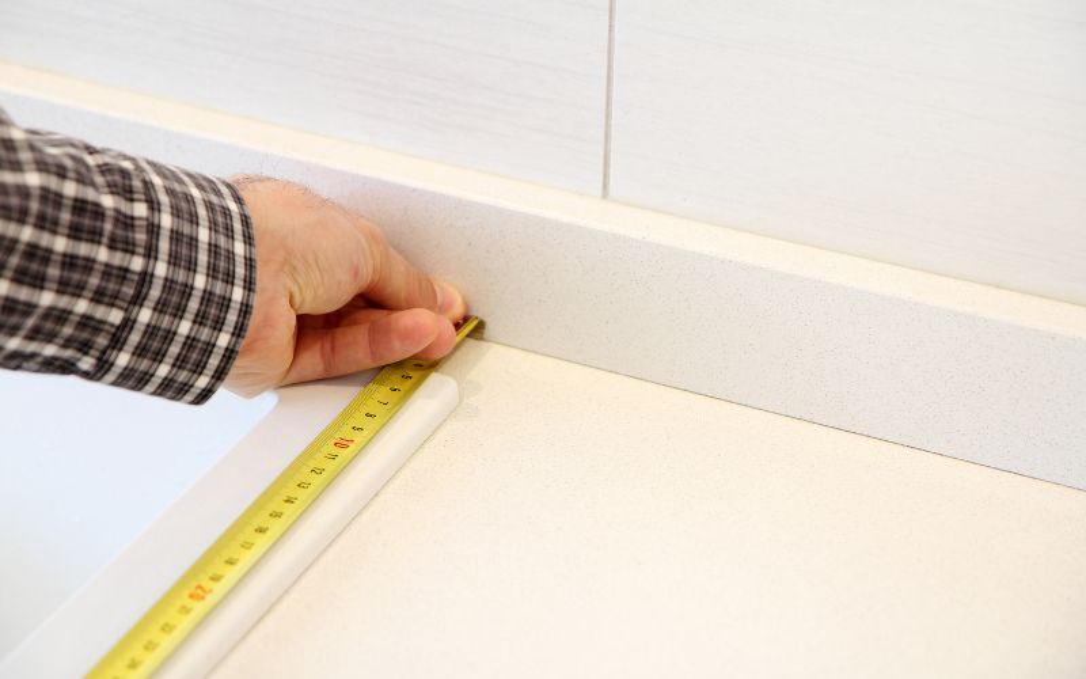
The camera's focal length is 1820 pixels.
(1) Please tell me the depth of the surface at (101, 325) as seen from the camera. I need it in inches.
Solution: 31.0 in
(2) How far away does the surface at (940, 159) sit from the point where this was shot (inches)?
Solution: 31.5 in
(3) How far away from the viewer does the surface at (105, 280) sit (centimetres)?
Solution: 78.2 cm
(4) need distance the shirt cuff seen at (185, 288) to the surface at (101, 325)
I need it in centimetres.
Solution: 4.1 cm
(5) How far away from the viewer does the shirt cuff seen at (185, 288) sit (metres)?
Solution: 0.806 m
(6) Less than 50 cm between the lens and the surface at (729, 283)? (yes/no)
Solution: no
